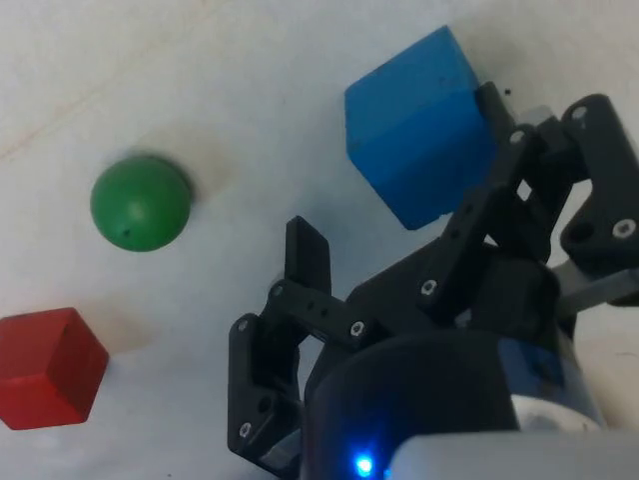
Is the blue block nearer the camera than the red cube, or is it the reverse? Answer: The blue block.
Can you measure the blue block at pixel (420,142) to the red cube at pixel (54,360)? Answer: Approx. 241 millimeters.
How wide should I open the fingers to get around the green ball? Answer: Approx. 44 millimeters.
